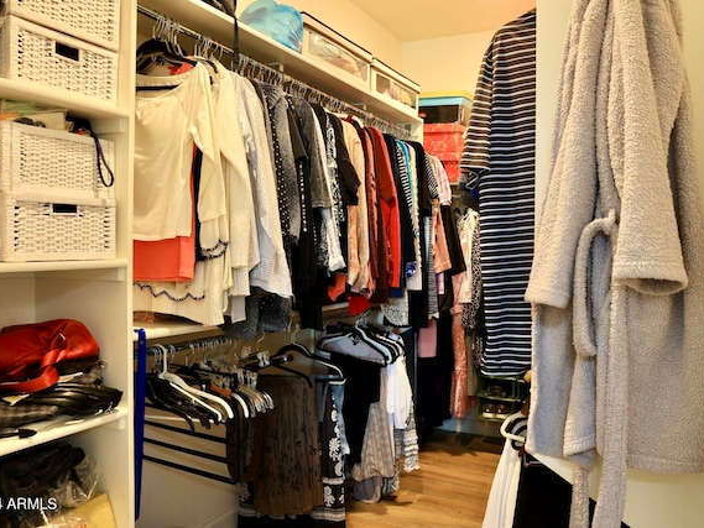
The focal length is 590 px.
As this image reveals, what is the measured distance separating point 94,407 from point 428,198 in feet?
6.38

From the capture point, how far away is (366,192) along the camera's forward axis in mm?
2441

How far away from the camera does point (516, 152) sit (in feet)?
4.61

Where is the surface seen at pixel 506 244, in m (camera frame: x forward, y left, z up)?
(1.44, -0.38, 0.05)

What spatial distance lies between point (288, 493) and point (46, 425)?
1.25 m

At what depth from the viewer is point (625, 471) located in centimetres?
95

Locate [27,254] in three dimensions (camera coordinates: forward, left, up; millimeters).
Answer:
(1310, 710, 22)

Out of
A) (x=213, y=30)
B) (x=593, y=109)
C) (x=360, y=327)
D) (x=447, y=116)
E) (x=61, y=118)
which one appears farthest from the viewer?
(x=447, y=116)

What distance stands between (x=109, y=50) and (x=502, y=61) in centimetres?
97

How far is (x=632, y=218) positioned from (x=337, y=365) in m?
1.98

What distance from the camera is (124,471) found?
4.94 feet

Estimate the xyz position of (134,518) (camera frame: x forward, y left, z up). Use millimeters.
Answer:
(1512, 552, -647)

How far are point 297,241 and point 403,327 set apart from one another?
126 centimetres

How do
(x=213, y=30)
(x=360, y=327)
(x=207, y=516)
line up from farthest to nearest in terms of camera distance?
1. (x=360, y=327)
2. (x=207, y=516)
3. (x=213, y=30)

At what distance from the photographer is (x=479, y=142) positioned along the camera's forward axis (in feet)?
4.70

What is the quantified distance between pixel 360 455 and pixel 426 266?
0.98 m

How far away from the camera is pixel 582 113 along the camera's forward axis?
101 cm

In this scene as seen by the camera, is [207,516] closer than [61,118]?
No

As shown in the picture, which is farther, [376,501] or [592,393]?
[376,501]

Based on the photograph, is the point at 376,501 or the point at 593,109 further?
the point at 376,501

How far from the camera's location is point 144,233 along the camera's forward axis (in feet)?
5.60

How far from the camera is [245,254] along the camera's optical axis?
5.58 ft

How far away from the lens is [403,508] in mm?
2853
